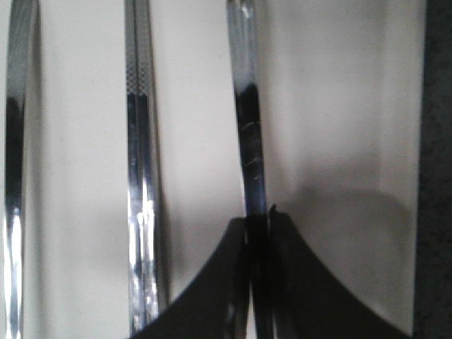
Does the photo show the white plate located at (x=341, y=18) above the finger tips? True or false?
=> true
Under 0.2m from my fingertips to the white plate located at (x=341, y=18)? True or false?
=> true
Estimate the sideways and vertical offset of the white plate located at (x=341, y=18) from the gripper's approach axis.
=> right by 0.025m and up by 0.062m
